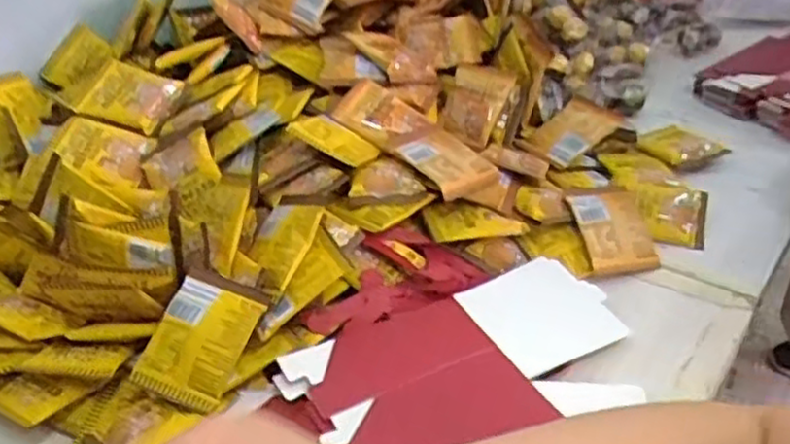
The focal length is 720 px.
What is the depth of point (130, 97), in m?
0.675
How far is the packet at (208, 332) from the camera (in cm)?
51.7
